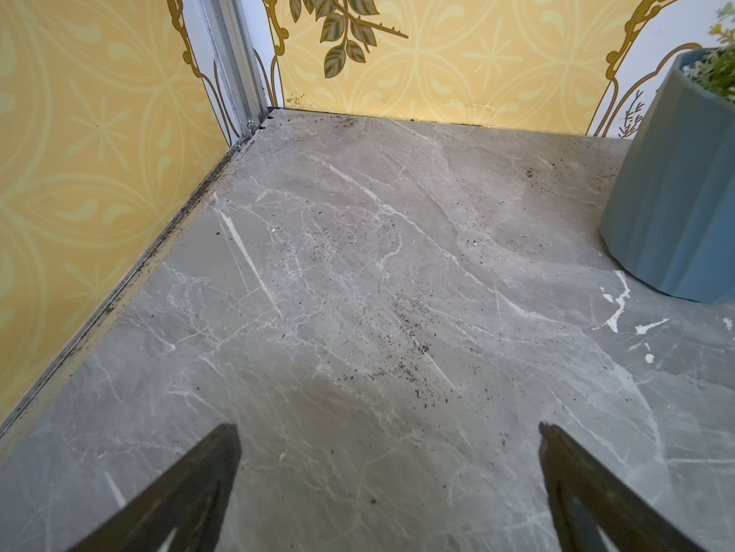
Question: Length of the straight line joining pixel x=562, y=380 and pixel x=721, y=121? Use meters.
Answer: 0.153 m

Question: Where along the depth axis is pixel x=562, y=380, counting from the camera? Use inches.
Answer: 7.3 in

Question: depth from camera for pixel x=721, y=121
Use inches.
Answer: 5.8 in

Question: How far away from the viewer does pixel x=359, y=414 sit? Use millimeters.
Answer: 180 mm

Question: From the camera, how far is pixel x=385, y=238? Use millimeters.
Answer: 266 mm

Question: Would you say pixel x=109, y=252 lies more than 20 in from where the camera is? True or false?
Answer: false

